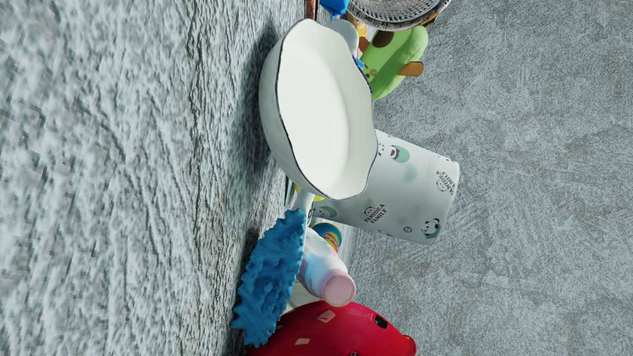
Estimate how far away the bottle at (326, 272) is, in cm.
60.4
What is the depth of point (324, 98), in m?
0.50
